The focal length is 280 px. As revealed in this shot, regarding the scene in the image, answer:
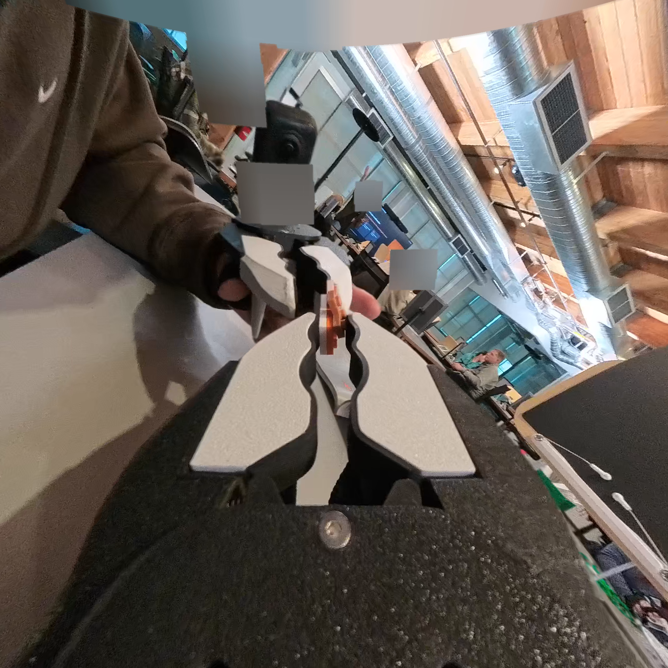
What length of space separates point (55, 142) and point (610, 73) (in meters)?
3.968

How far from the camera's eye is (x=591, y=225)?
2964mm

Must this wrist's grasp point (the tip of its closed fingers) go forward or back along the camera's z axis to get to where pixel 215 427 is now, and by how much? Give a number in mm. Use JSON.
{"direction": "back", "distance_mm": 72}

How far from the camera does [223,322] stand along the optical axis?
0.335m

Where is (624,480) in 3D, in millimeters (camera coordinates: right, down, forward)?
(423, 214, 409)

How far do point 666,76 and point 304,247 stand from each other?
3706 millimetres

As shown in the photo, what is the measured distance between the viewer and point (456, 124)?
4329 millimetres

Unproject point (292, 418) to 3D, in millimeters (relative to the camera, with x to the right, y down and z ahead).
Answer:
(-11, 23, 75)

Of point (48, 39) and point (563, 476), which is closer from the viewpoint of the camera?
point (48, 39)

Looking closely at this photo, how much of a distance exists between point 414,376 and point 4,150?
24.6cm

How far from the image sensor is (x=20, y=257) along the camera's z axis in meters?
0.220

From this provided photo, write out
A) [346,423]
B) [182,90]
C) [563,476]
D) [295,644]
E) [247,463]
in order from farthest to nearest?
[182,90] → [563,476] → [346,423] → [247,463] → [295,644]

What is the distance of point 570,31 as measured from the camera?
7.820 feet

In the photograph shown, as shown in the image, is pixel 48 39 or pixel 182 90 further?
pixel 182 90

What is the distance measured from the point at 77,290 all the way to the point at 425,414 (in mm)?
271

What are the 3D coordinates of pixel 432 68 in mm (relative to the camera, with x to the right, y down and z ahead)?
(1336, -3597, 3795)

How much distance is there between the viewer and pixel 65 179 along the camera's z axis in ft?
0.726

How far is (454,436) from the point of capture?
0.072 meters

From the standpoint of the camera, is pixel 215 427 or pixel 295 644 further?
pixel 215 427

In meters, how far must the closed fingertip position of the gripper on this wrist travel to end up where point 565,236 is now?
4.117

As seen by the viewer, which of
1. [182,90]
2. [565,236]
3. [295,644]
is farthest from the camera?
[565,236]

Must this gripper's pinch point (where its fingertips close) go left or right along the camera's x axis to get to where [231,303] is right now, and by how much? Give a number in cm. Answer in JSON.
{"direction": "left", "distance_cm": 8.3}

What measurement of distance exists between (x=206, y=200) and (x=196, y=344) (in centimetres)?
47.5

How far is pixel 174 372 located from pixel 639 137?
146.56 inches

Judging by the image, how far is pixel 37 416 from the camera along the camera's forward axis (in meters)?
0.146

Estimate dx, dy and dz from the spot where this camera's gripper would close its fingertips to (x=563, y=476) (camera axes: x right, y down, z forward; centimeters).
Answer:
(36.1, 23.1, 29.5)

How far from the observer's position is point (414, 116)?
13.533 ft
